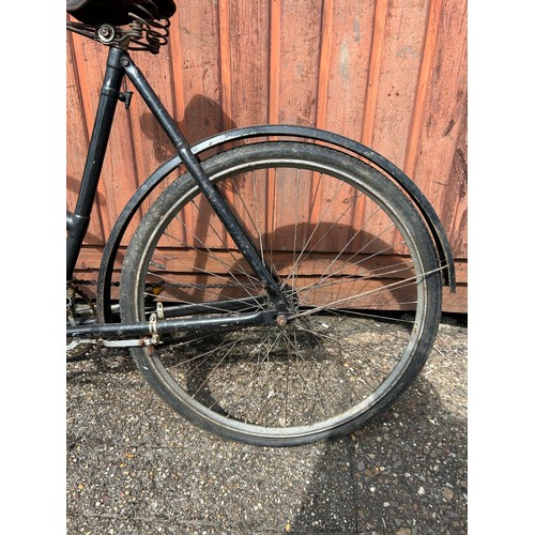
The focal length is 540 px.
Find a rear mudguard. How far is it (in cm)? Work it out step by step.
Position in the image: (251, 135)
Opposite edges: (120, 215), (412, 183)
Apparent span = sqrt((412 - 120)^2 + (215 - 183)^2) = 294 px
Physical span: about 55.8 cm
Depth = focal length * physical span / apparent span = 540 * 55.8 / 294 = 102.5 cm
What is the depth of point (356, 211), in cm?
136.6
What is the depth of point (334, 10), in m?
1.171
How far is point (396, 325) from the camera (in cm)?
151.4
